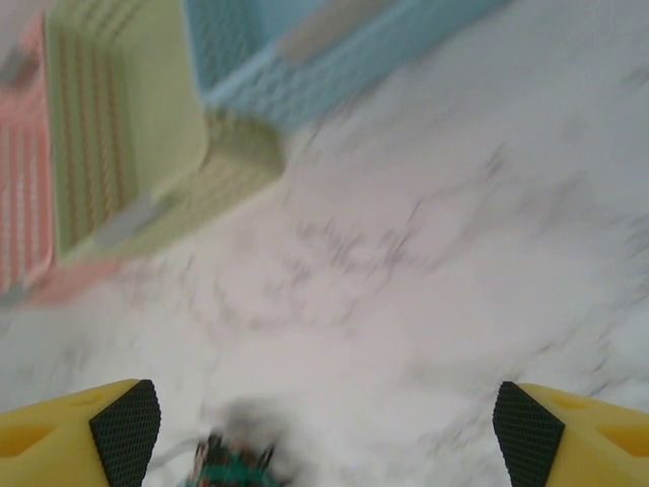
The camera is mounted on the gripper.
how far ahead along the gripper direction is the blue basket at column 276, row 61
I'd say 17.1 cm.
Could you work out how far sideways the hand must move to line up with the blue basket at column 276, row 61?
Something like 2.8 cm to the left.
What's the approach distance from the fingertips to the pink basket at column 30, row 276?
25.1 cm ahead.
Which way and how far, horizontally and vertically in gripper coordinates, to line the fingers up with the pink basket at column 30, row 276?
To line the gripper up with the pink basket at column 30, row 276 in its own frame, it should move 27.8 cm to the left and 11.5 cm down.
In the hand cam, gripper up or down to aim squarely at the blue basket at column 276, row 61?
Head up to aim at the blue basket at column 276, row 61.
